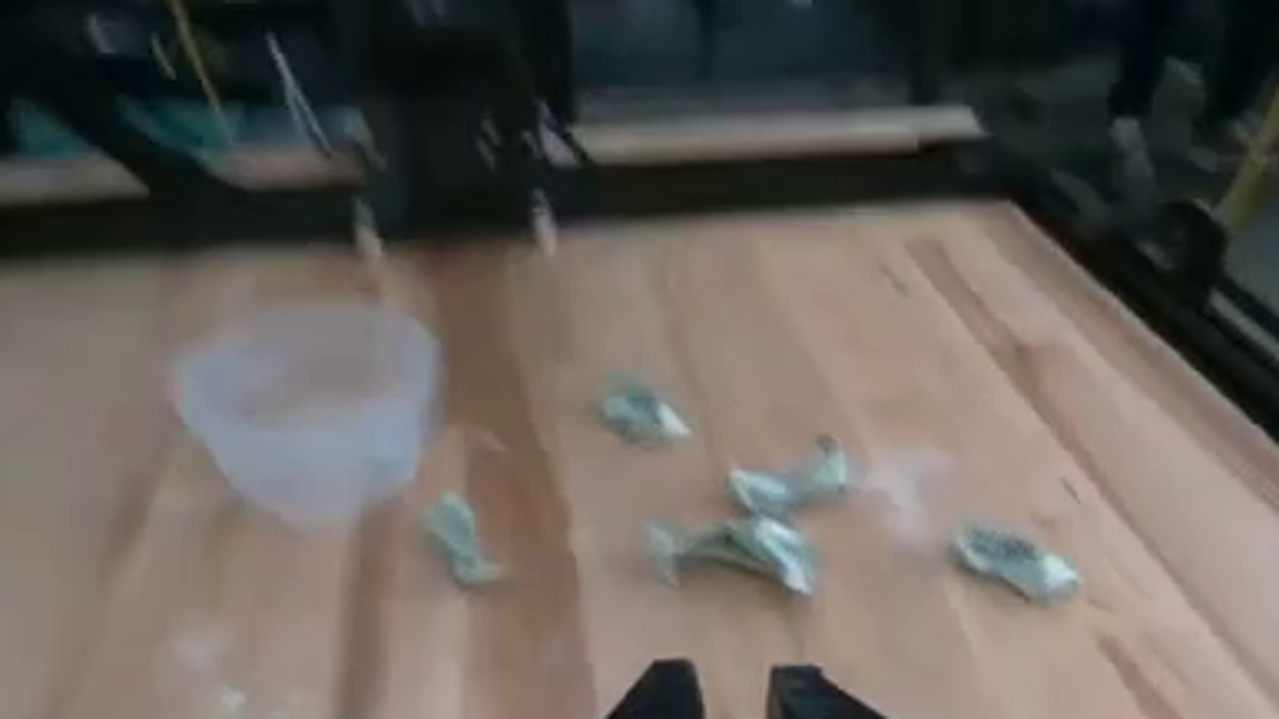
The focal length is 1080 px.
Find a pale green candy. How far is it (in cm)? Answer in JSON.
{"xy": [999, 554], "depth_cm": 40.8}
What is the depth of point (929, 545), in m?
0.42
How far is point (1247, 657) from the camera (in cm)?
37.3
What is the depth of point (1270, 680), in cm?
36.4
